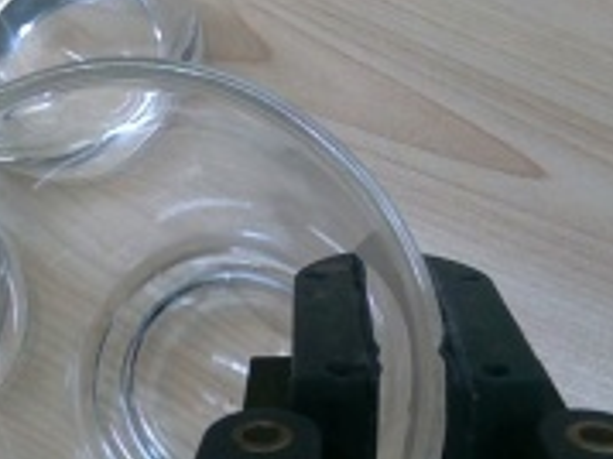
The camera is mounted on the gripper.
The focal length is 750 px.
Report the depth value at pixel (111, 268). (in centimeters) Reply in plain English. Pixel (111, 268) is at a depth of 16.9 cm.
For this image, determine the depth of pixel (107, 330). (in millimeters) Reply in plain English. The range from the camera to pixel (107, 330) is 167 mm.
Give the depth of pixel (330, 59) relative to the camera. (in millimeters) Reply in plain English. The distance from the camera to pixel (330, 59) is 184 mm.
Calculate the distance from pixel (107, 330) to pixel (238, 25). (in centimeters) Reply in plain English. Pixel (238, 25) lies at a distance from pixel (107, 330) of about 8.2 cm.
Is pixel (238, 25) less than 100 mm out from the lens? nope
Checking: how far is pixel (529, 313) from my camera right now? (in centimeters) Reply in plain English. The distance from the camera to pixel (529, 313) is 16.1 cm.
